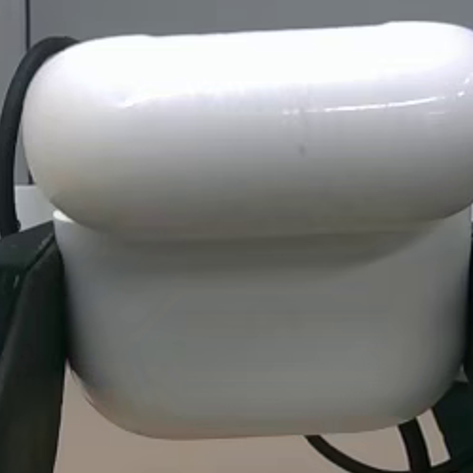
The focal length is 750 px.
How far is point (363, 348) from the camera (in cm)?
8.8
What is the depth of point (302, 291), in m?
0.09
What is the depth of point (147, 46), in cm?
7.6
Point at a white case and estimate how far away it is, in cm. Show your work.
Pixel: (266, 263)
Opposite edges: (59, 244), (469, 223)
Size in the image = √((469 − 59)² + (244 − 223)²) = 411 px
Actual size ≈ 4.7 cm
Distance from the camera = focal length × actual size / size in the image = 750 × 4.7 / 411 = 8.6 cm
